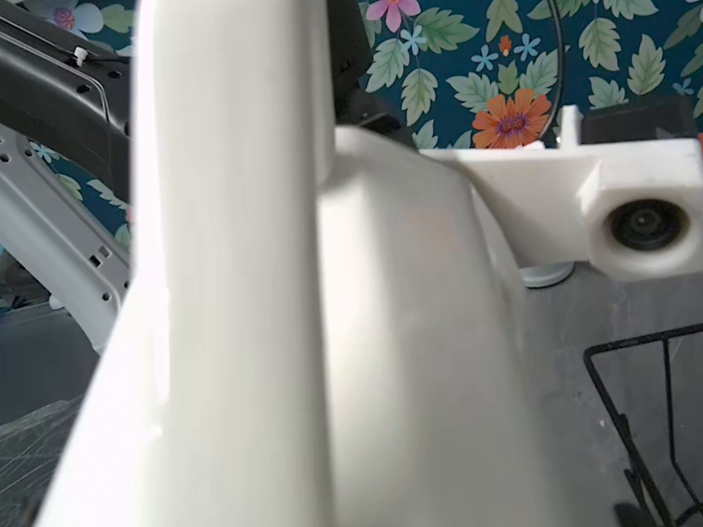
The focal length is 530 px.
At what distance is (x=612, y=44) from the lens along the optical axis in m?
0.644

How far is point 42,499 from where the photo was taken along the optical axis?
1.675 feet

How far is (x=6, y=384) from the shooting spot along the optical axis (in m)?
0.657

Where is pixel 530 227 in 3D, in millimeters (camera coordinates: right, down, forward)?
(55, -11, 165)

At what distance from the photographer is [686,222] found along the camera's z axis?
0.144 m

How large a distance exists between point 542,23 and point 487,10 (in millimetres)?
69

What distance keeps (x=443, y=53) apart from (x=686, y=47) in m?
0.299

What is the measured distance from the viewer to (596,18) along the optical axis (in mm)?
626

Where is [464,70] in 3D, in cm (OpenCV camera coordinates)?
(14.1, -23.0, 65.4)

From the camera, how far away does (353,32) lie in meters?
0.212

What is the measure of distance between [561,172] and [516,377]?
106mm

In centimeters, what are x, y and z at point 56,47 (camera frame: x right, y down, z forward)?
(-15.9, -11.0, 27.1)

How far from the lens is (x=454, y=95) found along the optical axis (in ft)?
2.207

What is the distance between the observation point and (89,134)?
0.881 feet

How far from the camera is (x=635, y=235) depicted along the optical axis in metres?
0.154
